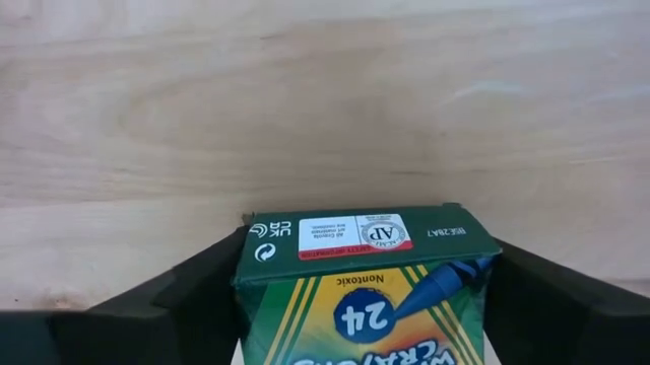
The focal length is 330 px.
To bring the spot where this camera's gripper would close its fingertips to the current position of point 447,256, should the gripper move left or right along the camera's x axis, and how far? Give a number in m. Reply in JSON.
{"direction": "right", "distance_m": 0.019}

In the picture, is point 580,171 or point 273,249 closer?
point 273,249

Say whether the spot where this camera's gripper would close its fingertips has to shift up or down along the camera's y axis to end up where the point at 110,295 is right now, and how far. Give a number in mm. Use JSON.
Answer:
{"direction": "down", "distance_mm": 21}

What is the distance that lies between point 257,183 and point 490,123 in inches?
2.92

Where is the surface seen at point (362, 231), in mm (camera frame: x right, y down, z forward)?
(9, 13, 90)

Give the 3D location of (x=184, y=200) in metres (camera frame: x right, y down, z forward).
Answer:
(-0.046, 0.005, 0.106)

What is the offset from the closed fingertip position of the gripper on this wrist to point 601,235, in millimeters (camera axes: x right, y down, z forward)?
(87, -1, 6)

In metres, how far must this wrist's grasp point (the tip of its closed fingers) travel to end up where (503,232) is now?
0.051

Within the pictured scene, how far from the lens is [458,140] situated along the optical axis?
0.102m

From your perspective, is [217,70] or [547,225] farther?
[547,225]

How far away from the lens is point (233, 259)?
0.085 metres

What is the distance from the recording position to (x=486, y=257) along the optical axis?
8.2cm

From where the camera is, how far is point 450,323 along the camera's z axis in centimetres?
8.6

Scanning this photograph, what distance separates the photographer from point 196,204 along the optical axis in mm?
106

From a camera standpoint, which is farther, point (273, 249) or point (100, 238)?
point (100, 238)

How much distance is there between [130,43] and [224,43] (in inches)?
1.01

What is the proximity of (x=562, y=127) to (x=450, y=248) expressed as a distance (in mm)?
57

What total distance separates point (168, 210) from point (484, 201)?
105mm

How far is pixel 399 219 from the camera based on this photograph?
94mm

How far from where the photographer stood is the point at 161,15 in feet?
0.284

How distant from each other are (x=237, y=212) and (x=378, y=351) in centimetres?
5.9

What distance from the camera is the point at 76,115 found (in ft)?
0.312

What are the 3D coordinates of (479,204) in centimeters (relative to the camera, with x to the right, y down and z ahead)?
(5.1, 0.6, 11.0)

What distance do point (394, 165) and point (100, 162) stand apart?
0.091m

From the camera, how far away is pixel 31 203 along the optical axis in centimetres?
10.4
